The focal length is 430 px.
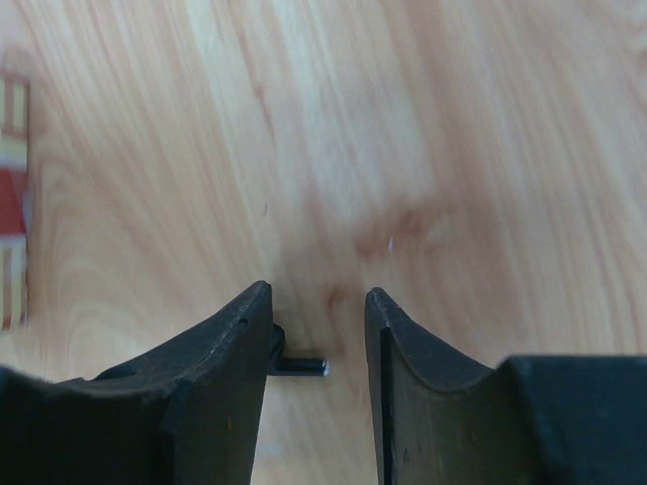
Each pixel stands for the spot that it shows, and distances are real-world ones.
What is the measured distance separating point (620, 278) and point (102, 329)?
7.31 inches

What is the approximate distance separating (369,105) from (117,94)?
3.55 inches

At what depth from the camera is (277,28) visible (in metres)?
0.149

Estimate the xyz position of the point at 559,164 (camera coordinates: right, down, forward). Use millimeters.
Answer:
(80, -26, 144)

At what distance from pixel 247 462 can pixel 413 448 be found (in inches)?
2.44

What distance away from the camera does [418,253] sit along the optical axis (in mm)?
150

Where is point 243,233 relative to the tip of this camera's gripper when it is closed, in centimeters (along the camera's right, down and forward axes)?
(-2.6, -2.0, 0.6)

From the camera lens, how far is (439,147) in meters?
0.147

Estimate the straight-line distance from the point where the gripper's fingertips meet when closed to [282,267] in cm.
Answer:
1.6

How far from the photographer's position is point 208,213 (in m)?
0.156

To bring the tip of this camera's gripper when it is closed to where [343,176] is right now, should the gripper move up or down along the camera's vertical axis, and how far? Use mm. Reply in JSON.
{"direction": "up", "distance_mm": 40}

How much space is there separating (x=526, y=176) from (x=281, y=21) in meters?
0.099

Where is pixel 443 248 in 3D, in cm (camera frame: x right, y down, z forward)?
(4.1, 0.2, 14.9)

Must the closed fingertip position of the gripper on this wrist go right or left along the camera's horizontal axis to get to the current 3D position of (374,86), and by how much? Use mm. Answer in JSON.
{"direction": "right", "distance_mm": 20}

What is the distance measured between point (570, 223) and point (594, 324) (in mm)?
36

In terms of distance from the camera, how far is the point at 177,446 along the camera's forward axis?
6.2cm

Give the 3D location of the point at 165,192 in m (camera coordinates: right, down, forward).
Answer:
(-0.057, -0.018, 0.157)

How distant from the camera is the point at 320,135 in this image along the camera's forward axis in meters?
0.151

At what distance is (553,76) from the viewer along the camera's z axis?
0.142m

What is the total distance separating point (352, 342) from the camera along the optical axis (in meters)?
0.155

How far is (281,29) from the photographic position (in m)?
0.149

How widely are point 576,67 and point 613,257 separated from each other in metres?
0.065
